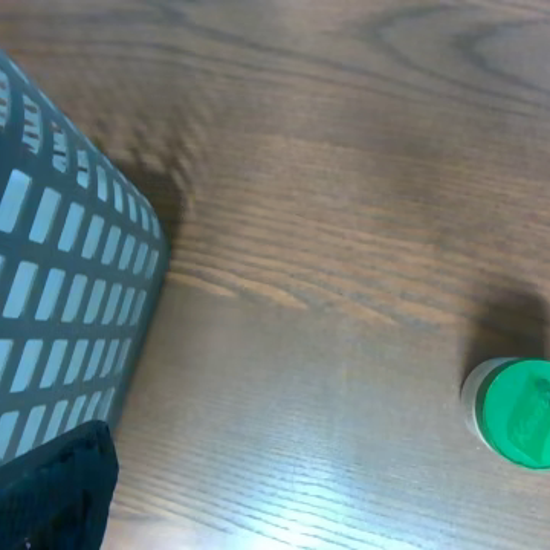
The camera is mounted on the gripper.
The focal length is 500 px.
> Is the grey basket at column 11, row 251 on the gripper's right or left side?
Left.
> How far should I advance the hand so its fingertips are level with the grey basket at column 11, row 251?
11.9 cm.
